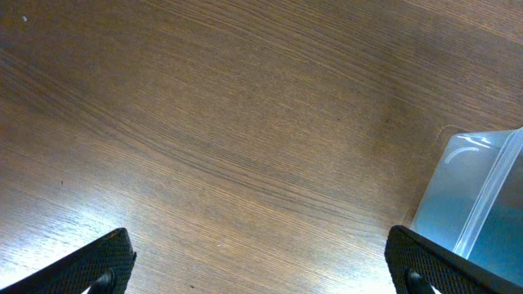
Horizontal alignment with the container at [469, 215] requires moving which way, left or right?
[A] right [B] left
A
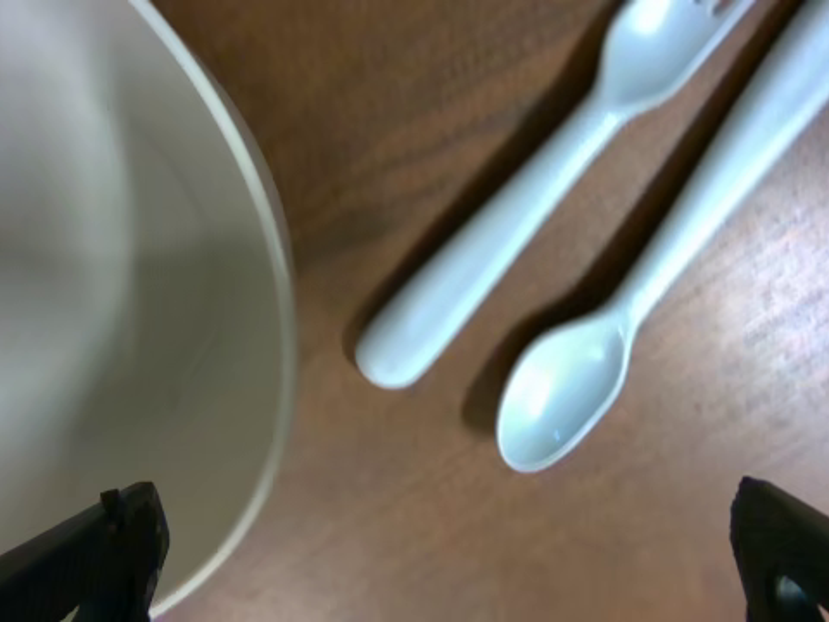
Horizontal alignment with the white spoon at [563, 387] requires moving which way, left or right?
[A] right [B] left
A
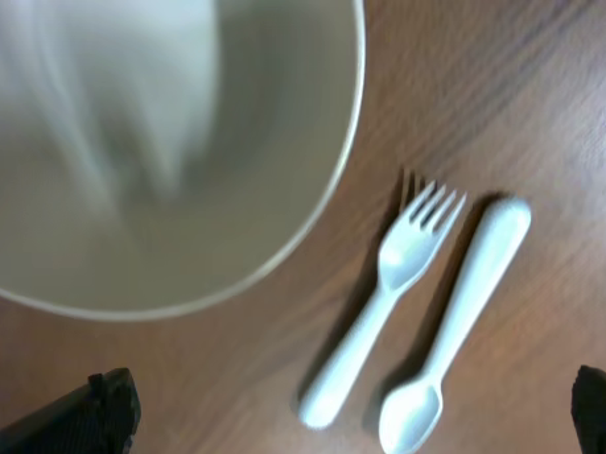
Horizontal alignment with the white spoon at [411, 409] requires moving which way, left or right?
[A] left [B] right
B
